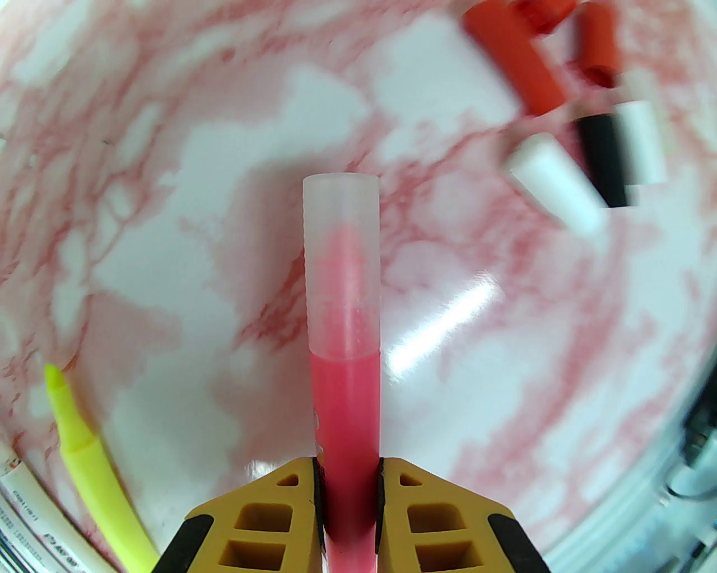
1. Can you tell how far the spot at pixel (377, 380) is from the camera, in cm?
7.7cm.
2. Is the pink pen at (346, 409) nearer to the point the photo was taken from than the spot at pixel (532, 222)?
Yes.
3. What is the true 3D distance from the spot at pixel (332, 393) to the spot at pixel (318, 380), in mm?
4mm.
